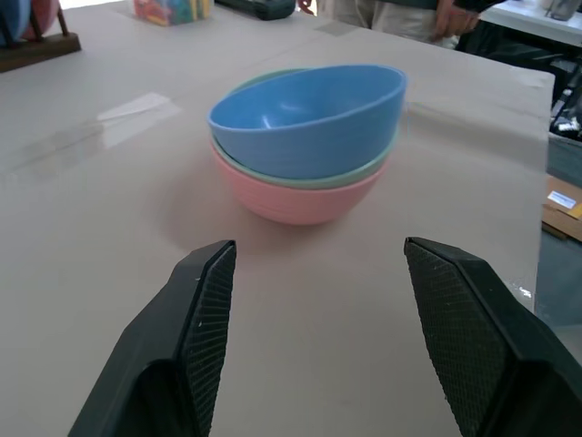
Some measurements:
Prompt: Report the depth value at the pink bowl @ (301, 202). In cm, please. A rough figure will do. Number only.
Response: 22

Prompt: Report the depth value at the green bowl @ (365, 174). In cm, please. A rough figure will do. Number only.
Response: 22

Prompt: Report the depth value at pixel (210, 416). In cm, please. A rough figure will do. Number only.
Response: 7

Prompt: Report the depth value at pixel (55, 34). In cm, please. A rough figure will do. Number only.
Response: 50

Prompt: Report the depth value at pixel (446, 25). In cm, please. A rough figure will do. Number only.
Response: 72

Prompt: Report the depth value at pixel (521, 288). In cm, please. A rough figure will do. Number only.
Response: 25

